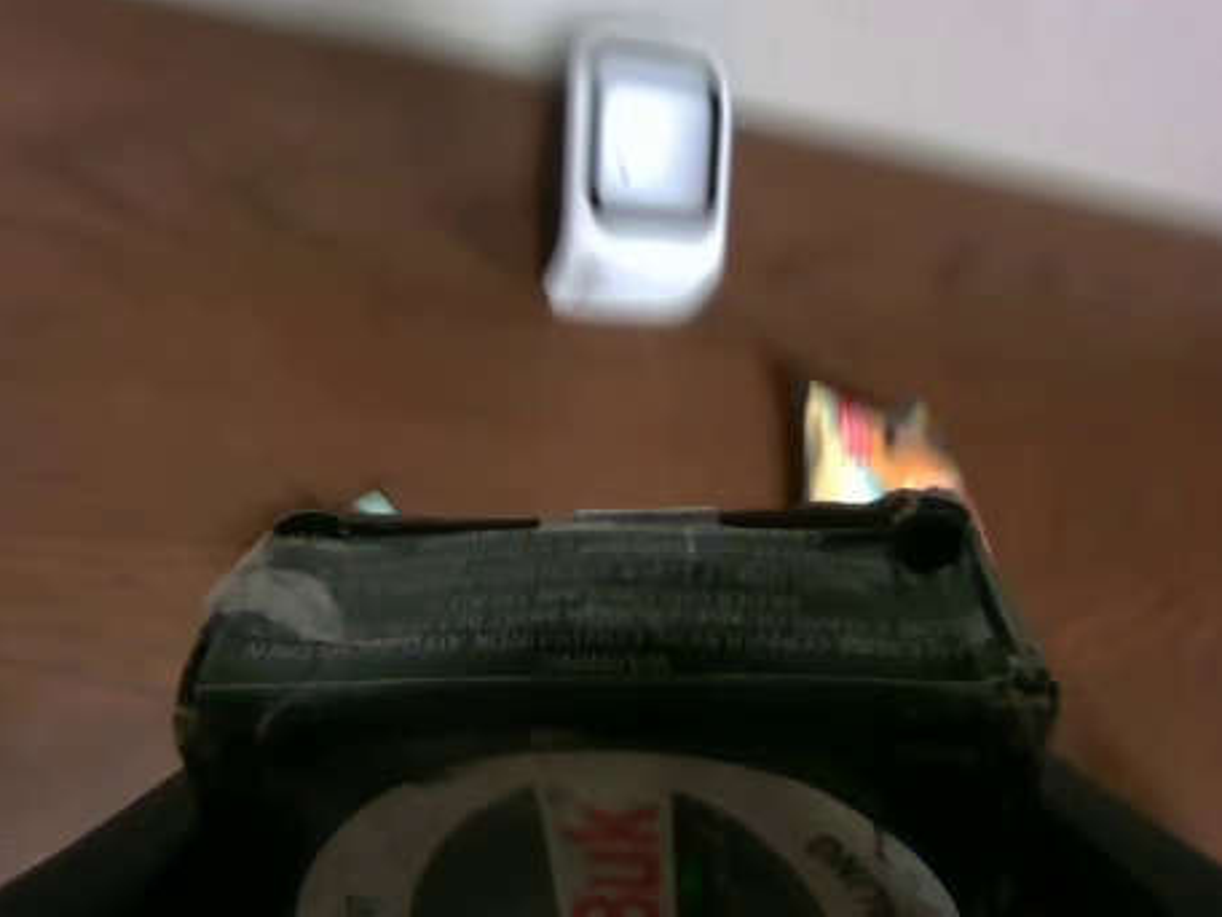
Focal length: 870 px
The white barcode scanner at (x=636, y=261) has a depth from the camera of 0.44 m.
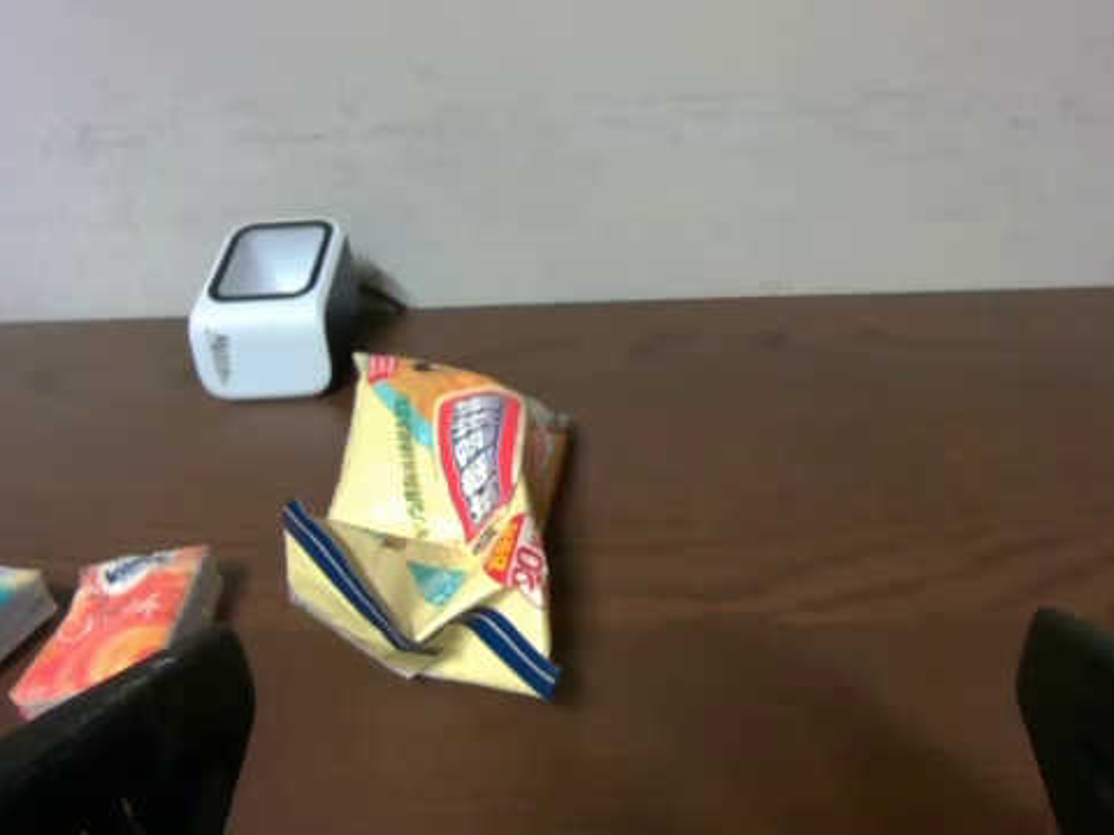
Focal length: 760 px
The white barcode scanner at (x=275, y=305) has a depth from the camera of 0.47 m.
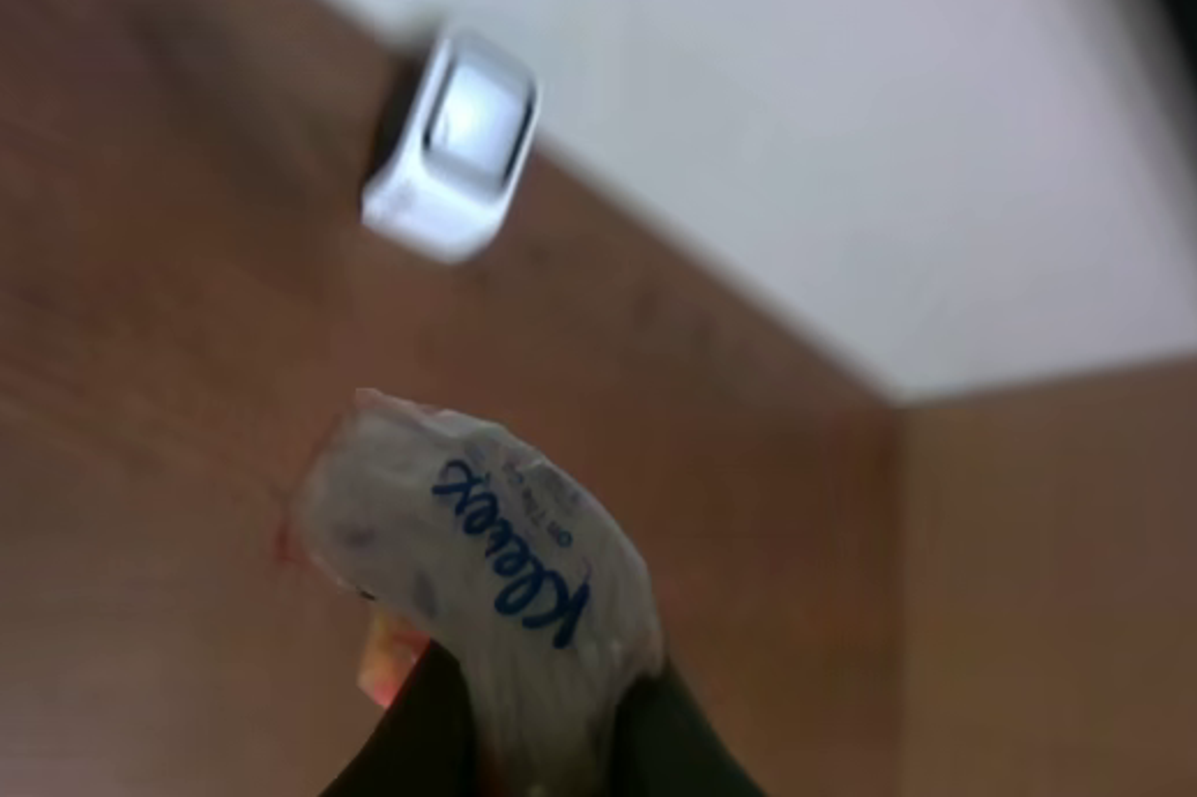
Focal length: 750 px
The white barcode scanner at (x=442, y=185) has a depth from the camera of 0.49 m.
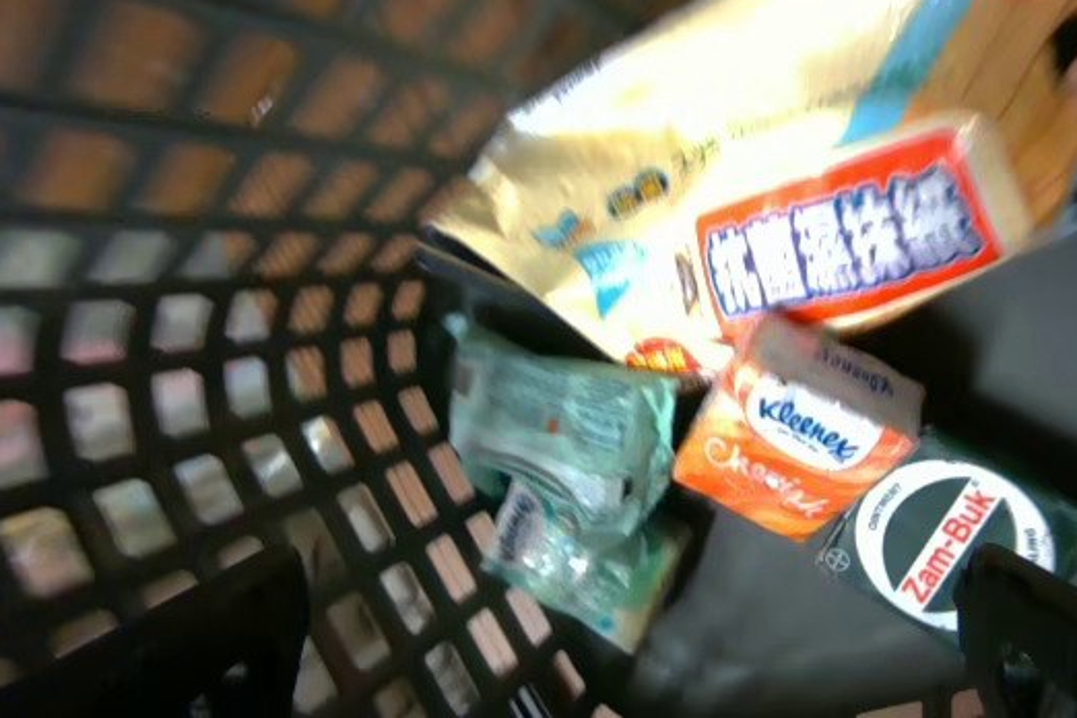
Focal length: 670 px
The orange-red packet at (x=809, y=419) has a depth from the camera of 0.19 m.
